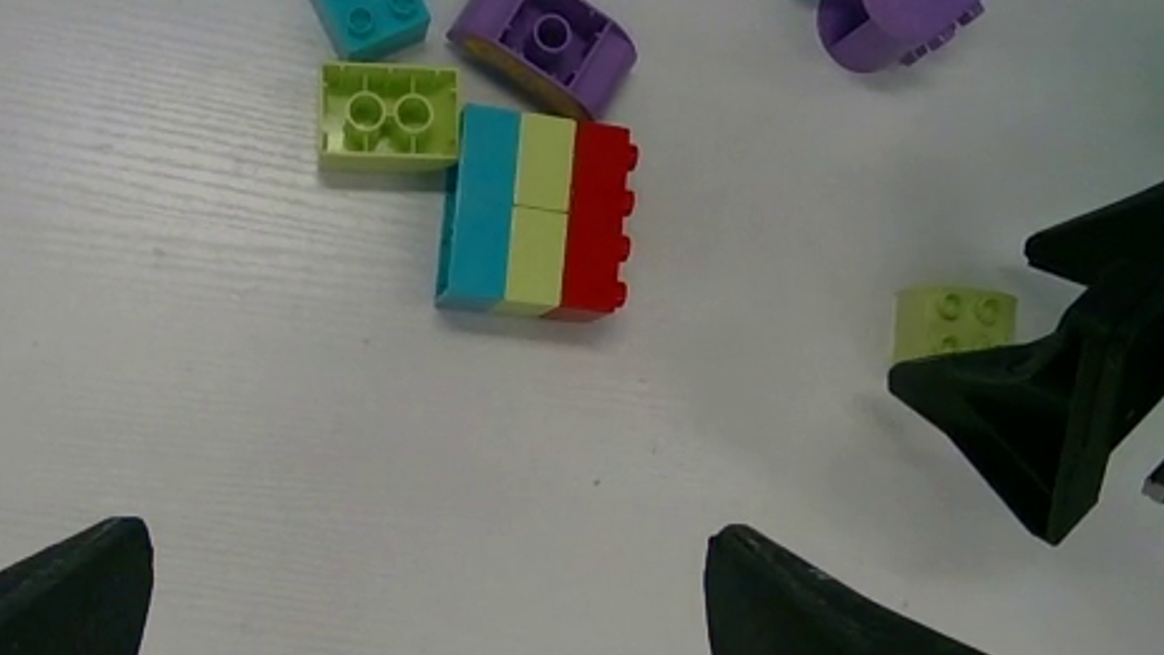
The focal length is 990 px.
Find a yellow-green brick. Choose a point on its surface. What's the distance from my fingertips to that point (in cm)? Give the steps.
Where the fingertips would meet: at (419, 543), depth ~ 14.9 cm
Yellow-green brick: at (547, 137), depth ~ 32.6 cm
Forward = object depth - fingertip depth = 32.6 - 14.9 = 17.7 cm
Right of the fingertips ~ 3.6 cm
Down from the fingertips ~ -11.4 cm
Total distance = sqrt(forward**2 + right**2 + down**2) = sqrt(17.7**2 + 3.6**2 + (-11.4)**2) = 21.4 cm
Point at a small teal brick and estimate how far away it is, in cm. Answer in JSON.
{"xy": [369, 1], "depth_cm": 32.9}
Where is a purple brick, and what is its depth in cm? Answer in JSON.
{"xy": [525, 26], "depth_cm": 34.0}
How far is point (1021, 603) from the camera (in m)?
0.39
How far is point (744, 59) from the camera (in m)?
0.37
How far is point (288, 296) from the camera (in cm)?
34.2
